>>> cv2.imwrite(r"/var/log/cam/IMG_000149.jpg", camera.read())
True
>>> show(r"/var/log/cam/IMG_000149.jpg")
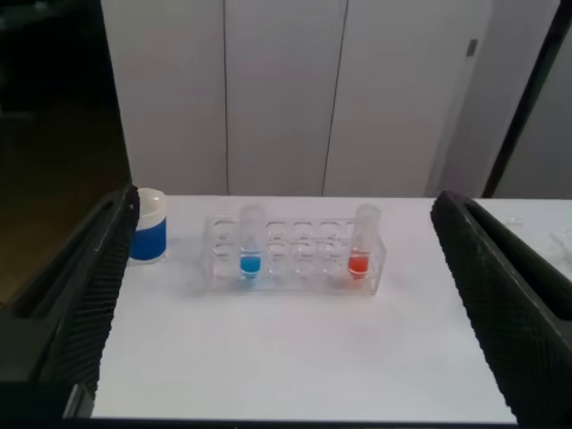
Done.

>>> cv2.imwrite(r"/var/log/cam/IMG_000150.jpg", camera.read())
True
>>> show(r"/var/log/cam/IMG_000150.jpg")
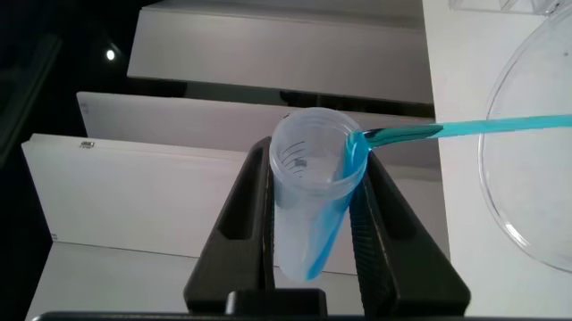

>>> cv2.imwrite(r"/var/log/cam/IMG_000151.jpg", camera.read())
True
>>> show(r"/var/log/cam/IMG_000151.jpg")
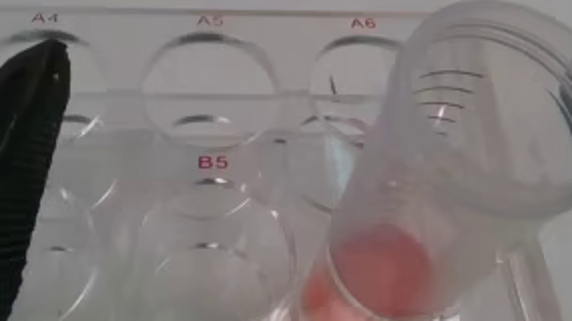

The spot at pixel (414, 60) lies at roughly 0.1 m from the camera.
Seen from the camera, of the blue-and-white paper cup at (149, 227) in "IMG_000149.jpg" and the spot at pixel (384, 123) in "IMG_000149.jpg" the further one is the spot at pixel (384, 123) in "IMG_000149.jpg".
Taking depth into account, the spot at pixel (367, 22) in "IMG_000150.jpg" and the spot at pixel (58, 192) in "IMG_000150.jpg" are 1.7 m apart.
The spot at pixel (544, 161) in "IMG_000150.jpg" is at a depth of 0.1 m.
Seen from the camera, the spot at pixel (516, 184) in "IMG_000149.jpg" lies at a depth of 1.9 m.
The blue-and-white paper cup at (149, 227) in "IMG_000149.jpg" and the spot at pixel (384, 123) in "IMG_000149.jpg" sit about 1.0 m from each other.
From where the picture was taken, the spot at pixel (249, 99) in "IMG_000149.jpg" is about 1.4 m away.
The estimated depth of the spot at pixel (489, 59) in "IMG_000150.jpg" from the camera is 0.3 m.
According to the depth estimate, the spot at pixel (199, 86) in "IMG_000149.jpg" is 1.3 m from the camera.
